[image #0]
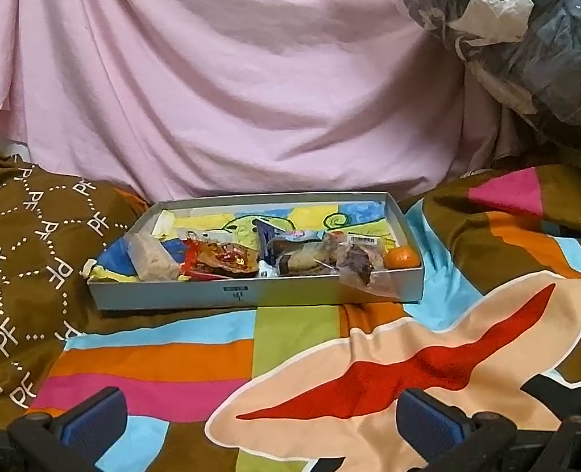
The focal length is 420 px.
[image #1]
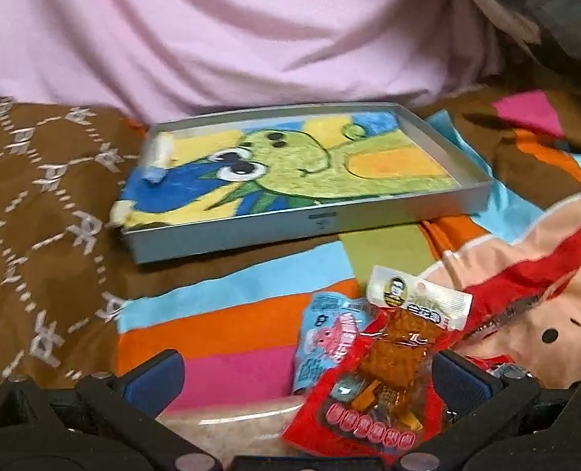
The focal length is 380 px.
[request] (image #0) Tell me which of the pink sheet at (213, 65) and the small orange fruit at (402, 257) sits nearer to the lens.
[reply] small orange fruit
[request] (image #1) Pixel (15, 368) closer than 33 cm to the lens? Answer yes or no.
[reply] yes
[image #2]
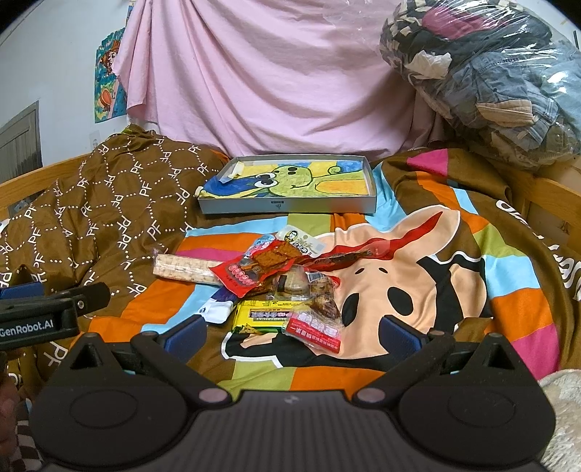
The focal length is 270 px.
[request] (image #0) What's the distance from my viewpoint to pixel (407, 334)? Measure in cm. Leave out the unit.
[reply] 35.4
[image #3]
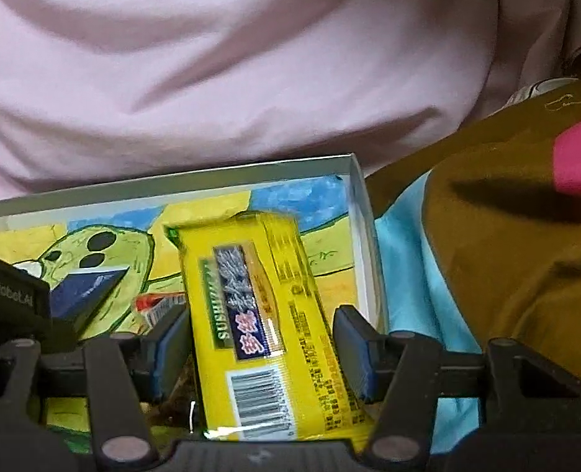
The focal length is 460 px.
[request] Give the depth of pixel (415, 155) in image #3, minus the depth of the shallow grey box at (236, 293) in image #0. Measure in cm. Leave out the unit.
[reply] -10.7
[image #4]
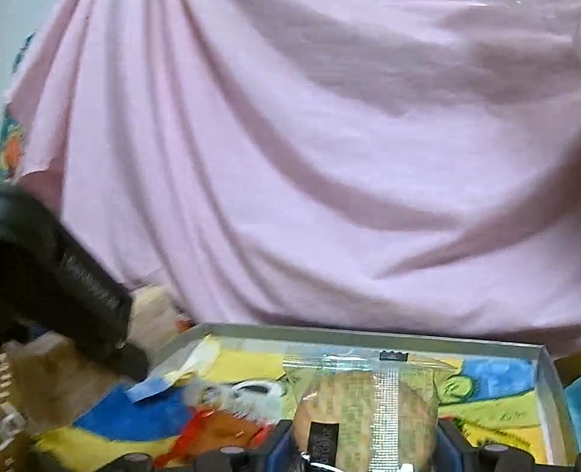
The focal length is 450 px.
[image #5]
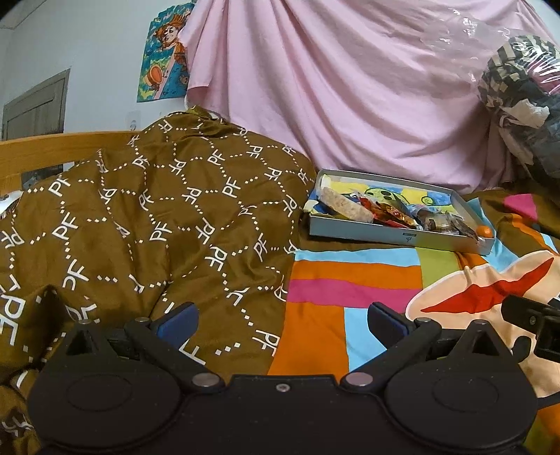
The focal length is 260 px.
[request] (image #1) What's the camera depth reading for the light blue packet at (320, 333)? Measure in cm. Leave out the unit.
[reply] 26.2
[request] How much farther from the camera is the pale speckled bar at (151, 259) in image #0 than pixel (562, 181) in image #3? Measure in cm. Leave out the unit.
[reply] 25.7
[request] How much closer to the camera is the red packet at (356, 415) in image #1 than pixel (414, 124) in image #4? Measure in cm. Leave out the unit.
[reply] 27.2
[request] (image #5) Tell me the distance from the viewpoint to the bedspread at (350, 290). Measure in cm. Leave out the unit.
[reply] 33.3
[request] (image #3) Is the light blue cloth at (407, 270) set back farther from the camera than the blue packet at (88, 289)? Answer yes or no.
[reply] no
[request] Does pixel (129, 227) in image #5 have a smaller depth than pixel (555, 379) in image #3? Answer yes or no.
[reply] no
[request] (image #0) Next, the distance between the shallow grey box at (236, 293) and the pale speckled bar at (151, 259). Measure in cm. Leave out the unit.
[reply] 9.6
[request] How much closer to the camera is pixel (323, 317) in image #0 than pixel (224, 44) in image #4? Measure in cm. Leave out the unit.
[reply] 15.1
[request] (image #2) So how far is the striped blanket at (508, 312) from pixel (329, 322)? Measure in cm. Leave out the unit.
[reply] 19.6
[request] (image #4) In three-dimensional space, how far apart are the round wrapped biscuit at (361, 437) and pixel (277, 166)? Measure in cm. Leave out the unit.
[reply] 41.5
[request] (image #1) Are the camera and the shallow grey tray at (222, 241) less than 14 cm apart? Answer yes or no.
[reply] no
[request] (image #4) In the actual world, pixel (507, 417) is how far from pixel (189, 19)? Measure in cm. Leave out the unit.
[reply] 62.9
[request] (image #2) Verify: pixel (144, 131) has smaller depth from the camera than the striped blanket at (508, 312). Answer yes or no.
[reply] no
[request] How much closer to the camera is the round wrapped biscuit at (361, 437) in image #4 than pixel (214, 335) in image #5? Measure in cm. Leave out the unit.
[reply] 10.3
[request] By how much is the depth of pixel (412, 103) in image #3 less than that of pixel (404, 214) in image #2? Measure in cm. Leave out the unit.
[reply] 13.2
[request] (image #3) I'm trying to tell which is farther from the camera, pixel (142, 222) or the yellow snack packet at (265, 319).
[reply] pixel (142, 222)
